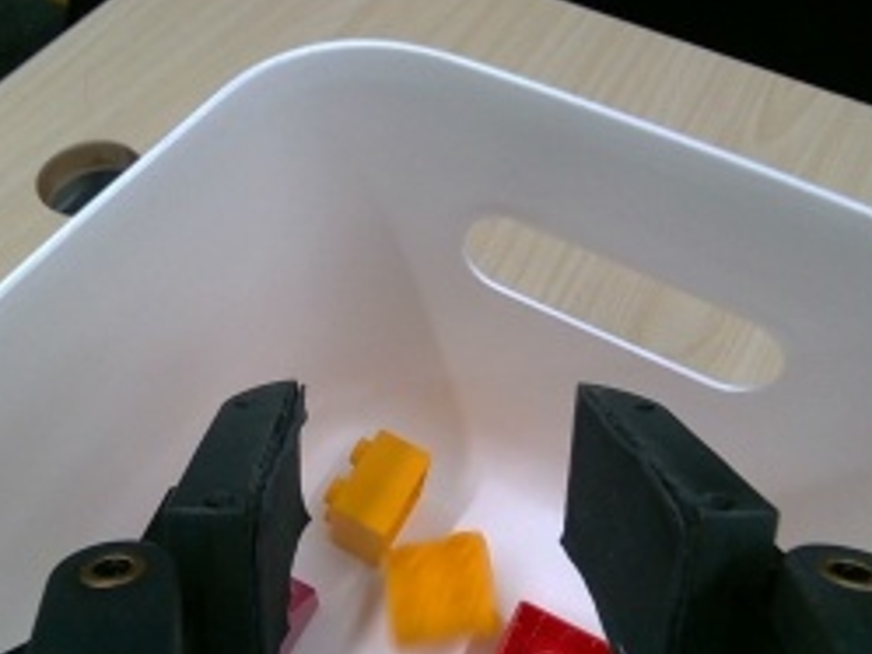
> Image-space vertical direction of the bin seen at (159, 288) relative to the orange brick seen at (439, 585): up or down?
Up.
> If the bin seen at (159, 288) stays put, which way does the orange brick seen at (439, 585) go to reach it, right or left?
Left.
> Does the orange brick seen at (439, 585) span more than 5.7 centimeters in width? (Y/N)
N.
